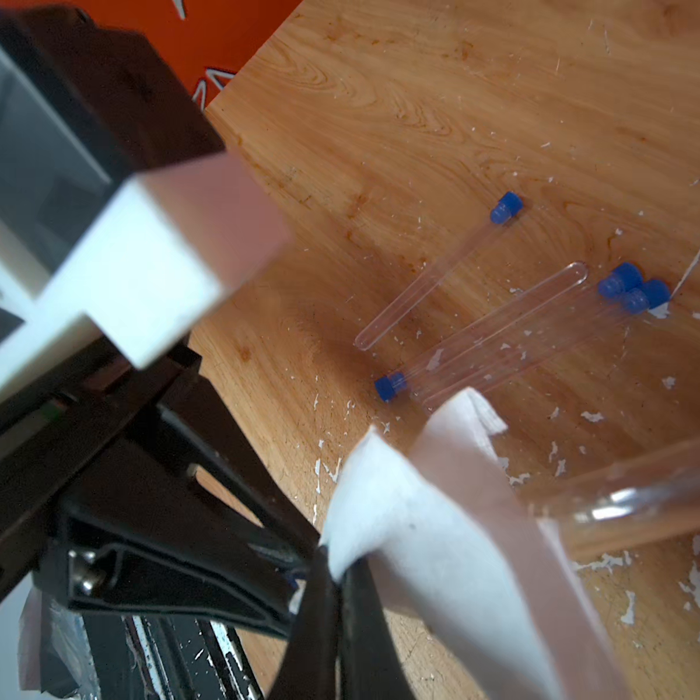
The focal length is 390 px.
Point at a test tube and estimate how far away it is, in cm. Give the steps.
Location: (510, 205)
Edges: (358, 348), (519, 198)
Span in the image = sqrt((519 - 358)^2 + (348 - 198)^2) = 220 px
Actual span: about 16.4 cm
Distance from the camera = focal length * actual span / span in the image = 390 * 16.4 / 220 = 29.1 cm
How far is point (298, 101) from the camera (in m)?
0.47
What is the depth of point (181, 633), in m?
0.30
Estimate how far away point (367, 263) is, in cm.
34.8
